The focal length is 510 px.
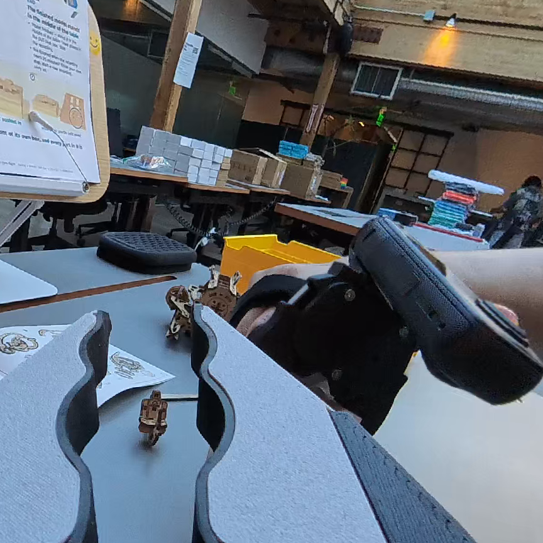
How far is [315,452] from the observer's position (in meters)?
0.085

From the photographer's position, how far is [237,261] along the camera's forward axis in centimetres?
75.2

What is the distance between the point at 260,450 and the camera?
0.275 feet

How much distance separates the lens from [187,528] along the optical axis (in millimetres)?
288

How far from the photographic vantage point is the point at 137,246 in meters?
0.840

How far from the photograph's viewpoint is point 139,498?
0.976 feet

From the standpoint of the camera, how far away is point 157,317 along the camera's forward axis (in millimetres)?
644
